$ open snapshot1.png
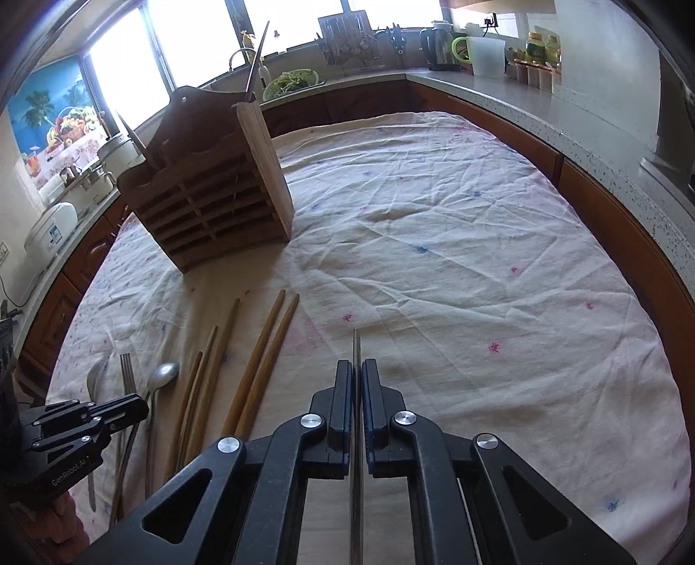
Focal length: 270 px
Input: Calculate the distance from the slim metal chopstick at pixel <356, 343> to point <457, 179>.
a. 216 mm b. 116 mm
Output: a
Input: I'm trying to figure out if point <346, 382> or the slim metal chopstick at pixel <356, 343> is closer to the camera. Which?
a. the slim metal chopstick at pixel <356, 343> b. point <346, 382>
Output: b
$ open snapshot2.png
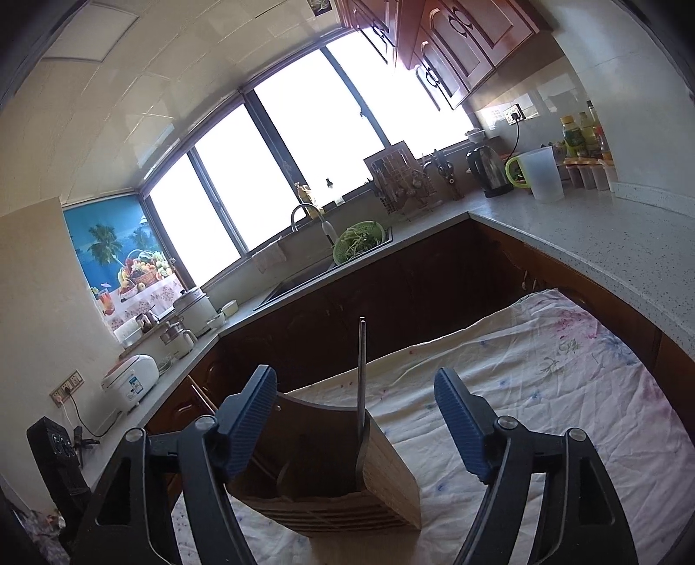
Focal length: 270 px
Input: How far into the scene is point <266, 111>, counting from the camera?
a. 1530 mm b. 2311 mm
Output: a
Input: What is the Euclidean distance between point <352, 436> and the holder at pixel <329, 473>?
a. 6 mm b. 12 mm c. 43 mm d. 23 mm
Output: c
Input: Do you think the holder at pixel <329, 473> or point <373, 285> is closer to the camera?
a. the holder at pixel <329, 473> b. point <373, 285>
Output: a
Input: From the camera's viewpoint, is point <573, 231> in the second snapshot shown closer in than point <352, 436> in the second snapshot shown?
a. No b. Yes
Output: a
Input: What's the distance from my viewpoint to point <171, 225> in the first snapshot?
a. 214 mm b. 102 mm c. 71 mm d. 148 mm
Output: a
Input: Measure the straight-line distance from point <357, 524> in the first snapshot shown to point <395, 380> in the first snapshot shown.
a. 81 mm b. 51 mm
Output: a
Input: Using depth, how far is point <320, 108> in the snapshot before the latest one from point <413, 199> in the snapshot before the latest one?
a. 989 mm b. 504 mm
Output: a
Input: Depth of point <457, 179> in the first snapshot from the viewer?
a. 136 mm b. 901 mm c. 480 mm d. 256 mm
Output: d
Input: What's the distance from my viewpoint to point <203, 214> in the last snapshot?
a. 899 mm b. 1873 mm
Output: b
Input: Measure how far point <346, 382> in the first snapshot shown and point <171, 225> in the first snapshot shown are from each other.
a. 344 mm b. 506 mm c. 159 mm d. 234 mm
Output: d
